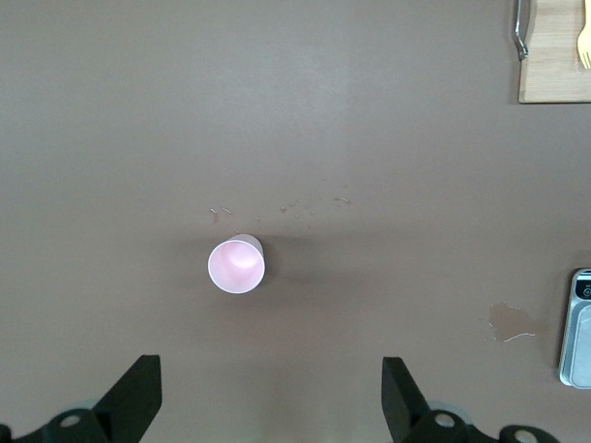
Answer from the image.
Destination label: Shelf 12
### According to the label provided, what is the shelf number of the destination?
Shelf 12

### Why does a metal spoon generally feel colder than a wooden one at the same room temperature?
Metal conducts heat away from the skin more quickly than wood does.

### quick q: the spot at pixel (334, 205) under 100 centimeters from the cam? (Y/N)
Y

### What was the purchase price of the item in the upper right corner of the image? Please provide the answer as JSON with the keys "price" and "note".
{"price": null, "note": "The purchase price cannot be determined from the photo."}

### Say how far the spot at pixel (587, 319) is from the yellow fork near (588, 31). Report lengths in centimeters.
It's about 42.7 centimeters.

### At what distance from the camera does the spot at pixel (574, 180) appear in centimeters?
It's roughly 56.9 centimeters from the lens.

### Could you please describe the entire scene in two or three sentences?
A plain greyish-brown surface holds a pale pink cup near the middle, with a few clear droplets above it and a small wet-looking patch to the right. Part of a wooden board with a metal handle and a light yellow fork appears in the upper right corner, and a silvery object is partly visible at the right edge. Two black gripper fingers extend into view from the bottom.

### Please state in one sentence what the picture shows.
The picture shows a pale pink cup on a greyish-brown surface, with a wooden board and a fork at the upper right, a silvery object at the right edge, and two black gripper fingers at the bottom.

